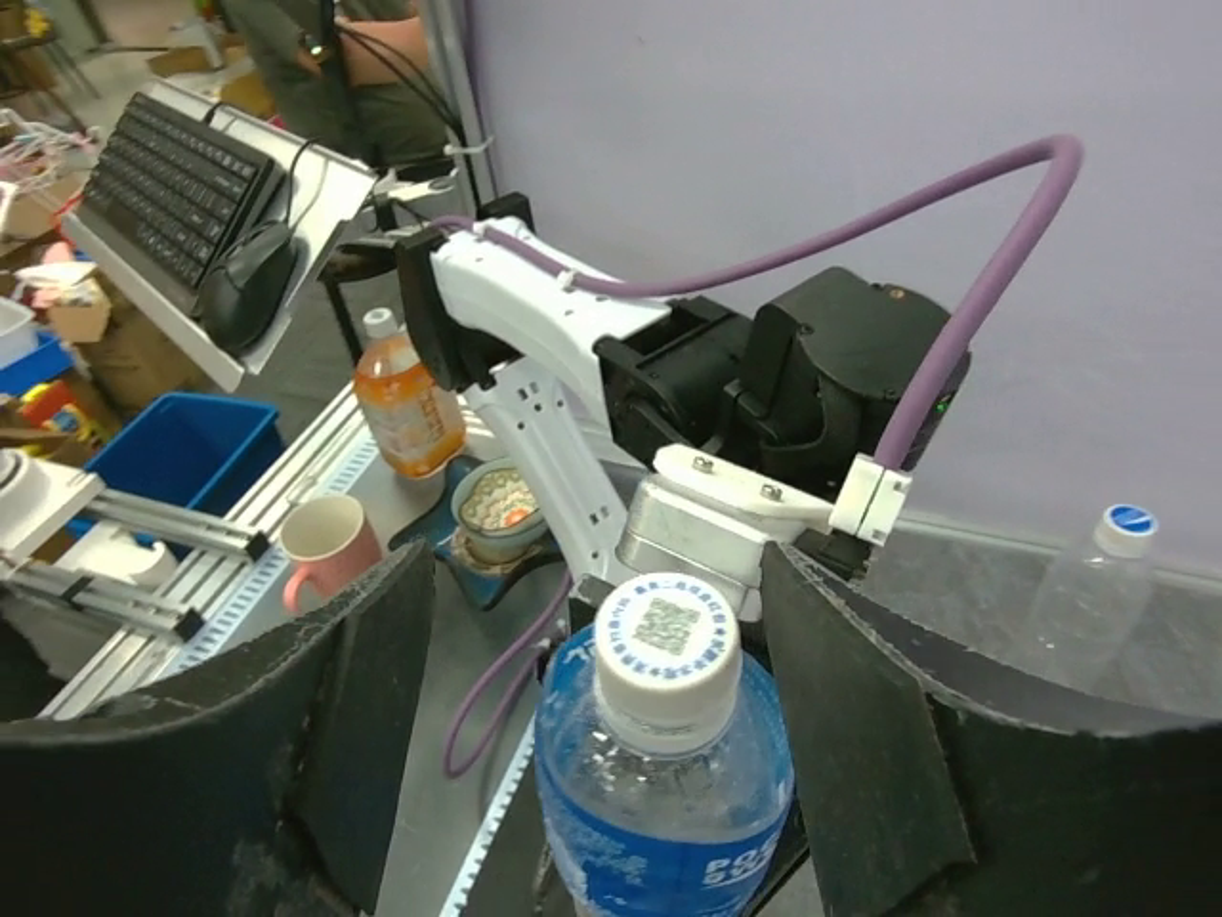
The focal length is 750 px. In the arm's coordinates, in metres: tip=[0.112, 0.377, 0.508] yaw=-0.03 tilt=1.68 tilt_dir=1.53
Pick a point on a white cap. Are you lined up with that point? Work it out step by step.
White cap: pixel (665, 656)
Where the gripper would land, going straight down: (602, 597)
Error right in the image ≈ 0.012 m
Error up in the image ≈ -0.015 m
Image right, in the arm's axes = (cos(yaw), sin(yaw)) = (cos(-0.03), sin(-0.03)) = (1.000, -0.030)
Image up, in the arm's axes = (-sin(yaw), cos(yaw)) = (0.030, 1.000)
Move = error right × image right + error up × image up = 0.012 × (1.000, -0.030) + (-0.015) × (0.030, 1.000) = (0.012, -0.015) m
Goal = tip + move = (0.112, 0.377) + (0.012, -0.015) = (0.124, 0.362) m
Distance to move = √(0.012² + (-0.015)²) = 0.019 m
Lined up (within 0.02 m)? 0.019 < 0.02, so yes
